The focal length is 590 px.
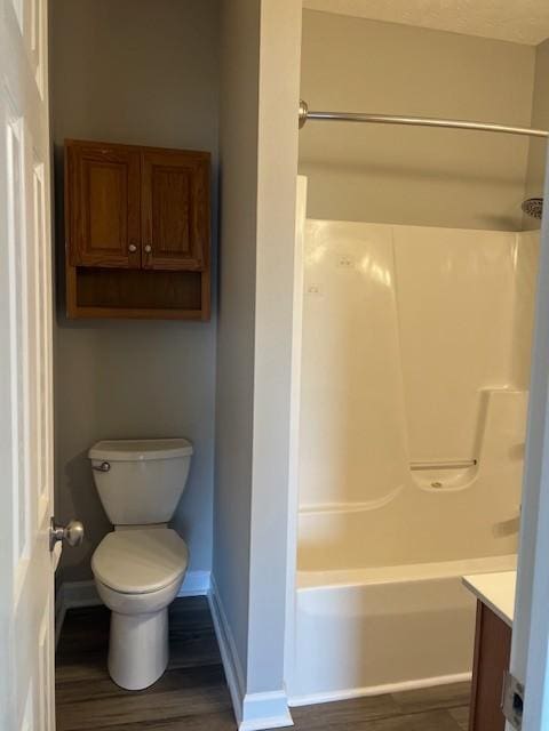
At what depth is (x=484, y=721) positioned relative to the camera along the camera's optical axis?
128cm

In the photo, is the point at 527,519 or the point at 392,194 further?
the point at 392,194

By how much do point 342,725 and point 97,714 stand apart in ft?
2.72

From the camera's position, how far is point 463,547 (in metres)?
2.80

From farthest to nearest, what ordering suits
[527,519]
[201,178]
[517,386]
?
[517,386] → [201,178] → [527,519]

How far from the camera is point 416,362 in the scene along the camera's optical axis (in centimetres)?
285

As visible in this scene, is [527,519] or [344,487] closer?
[527,519]

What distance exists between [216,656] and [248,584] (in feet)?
2.02

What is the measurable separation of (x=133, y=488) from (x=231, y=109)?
1.60m

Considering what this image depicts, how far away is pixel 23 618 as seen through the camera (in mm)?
854

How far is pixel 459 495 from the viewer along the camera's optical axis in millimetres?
2824

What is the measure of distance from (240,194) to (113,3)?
3.81 ft

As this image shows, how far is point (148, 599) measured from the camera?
2.04 m

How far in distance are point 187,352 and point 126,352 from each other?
0.90ft

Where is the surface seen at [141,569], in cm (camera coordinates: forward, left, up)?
(213, 48, -73)

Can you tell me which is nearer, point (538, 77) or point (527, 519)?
point (527, 519)

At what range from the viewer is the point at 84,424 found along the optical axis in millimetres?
2664

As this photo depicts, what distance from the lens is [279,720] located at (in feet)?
6.43

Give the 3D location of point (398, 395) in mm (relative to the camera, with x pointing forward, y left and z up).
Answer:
(2795, -586, -143)

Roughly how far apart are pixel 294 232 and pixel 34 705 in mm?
1381

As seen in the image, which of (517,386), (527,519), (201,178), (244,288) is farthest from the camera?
(517,386)

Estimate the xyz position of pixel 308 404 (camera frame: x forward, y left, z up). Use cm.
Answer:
(268, -15, -18)

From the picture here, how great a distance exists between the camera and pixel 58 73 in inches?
98.0
